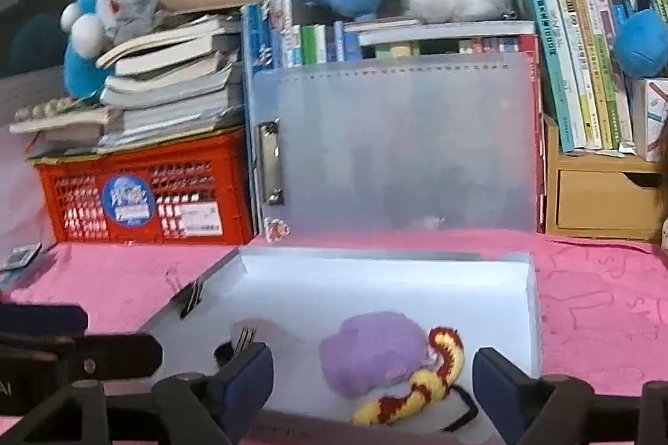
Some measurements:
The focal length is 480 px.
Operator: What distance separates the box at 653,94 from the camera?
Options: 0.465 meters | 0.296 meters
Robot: 0.465 meters
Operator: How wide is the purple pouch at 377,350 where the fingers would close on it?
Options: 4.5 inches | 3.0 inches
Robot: 3.0 inches
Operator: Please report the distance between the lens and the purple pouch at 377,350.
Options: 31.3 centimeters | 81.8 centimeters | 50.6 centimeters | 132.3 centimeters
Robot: 31.3 centimeters
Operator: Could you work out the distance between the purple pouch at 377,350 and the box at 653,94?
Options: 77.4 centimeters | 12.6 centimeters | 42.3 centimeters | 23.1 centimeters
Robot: 42.3 centimeters
